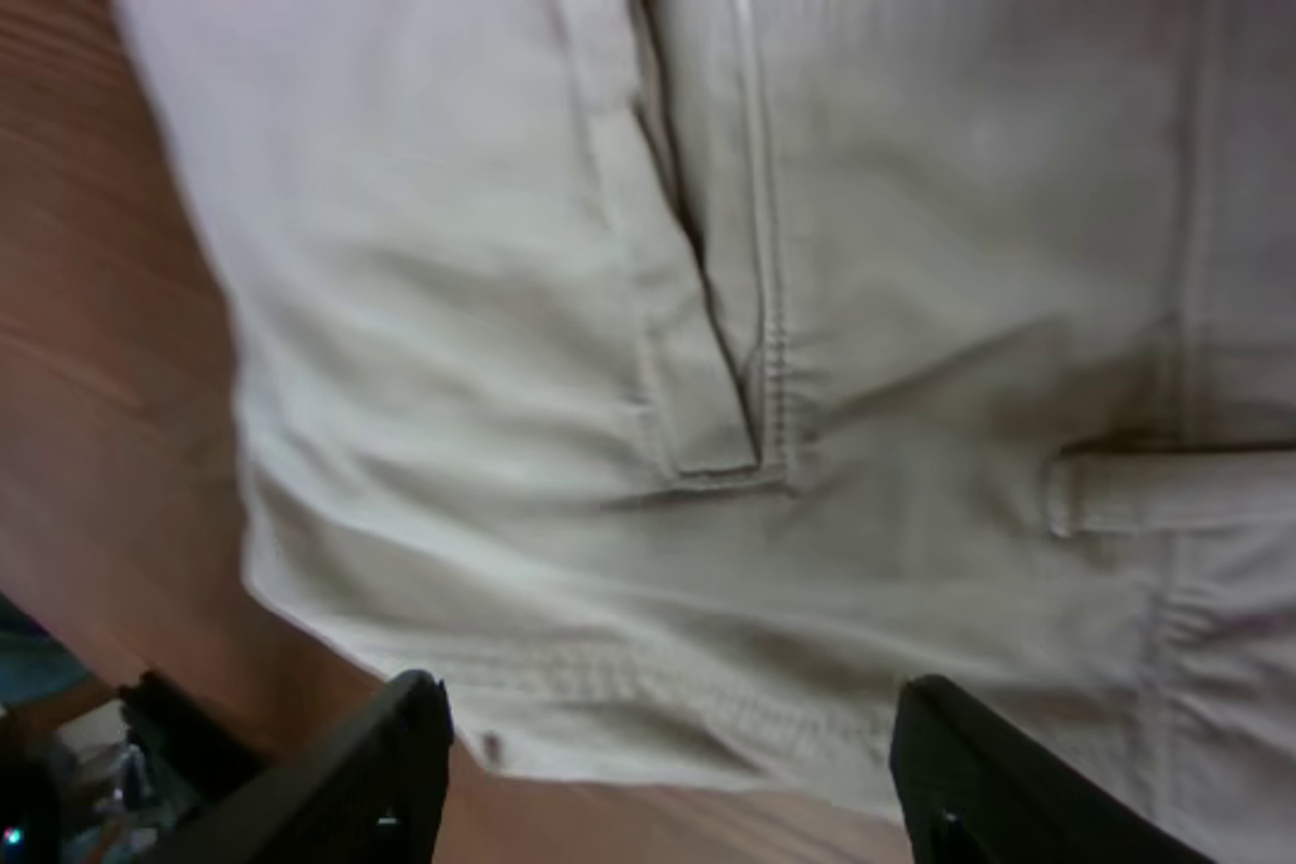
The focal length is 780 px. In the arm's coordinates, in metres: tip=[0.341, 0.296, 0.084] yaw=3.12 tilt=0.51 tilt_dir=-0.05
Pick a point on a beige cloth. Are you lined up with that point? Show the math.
Beige cloth: pixel (846, 337)
Spot straight below the gripper: (880, 441)
Offset right in the picture ~ -0.009 m
Offset up in the picture ~ 0.022 m
Picture right, in the arm's axes = (cos(yaw), sin(yaw)) = (cos(3.12), sin(3.12)) = (-1.000, 0.022)
Picture up, in the arm's axes = (-sin(yaw), cos(yaw)) = (-0.022, -1.000)
Move = offset right * picture right + offset up * picture up = -0.009 * (-1.000, 0.022) + 0.022 * (-0.022, -1.000) = (0.009, -0.022) m
Goal = tip + move = (0.341, 0.296) + (0.009, -0.022) = (0.350, 0.274) m
Distance to move = sqrt(0.009**2 + (-0.022)**2) = 0.024 m
Lined up (within 0.02 m)? 0.024 >= 0.02, so no
